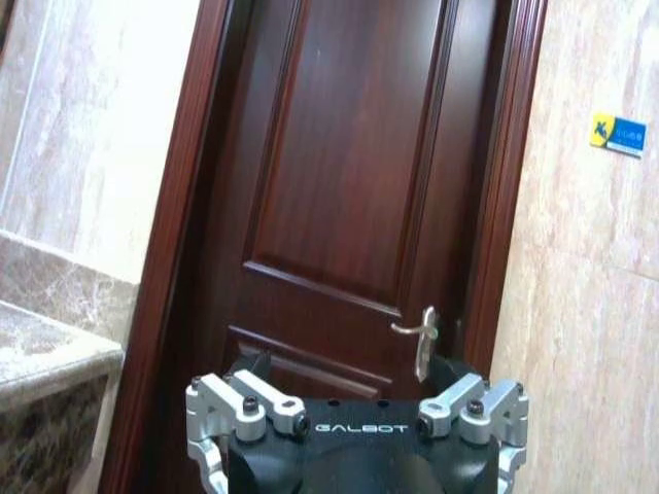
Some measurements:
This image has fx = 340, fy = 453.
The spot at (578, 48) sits 81 cm from the camera.
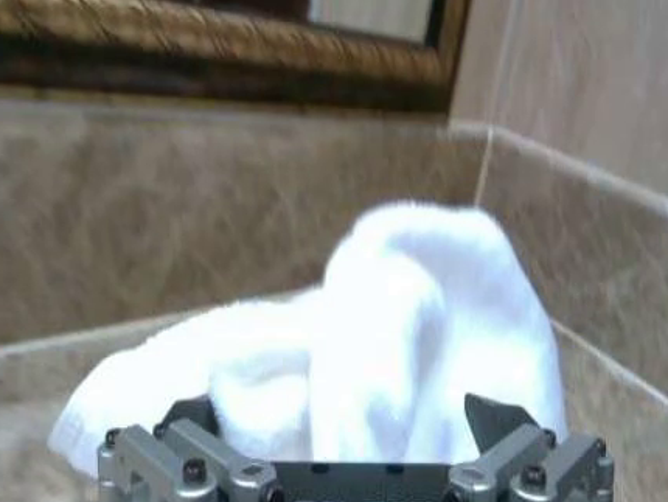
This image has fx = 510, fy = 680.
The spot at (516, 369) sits 23 cm from the camera.
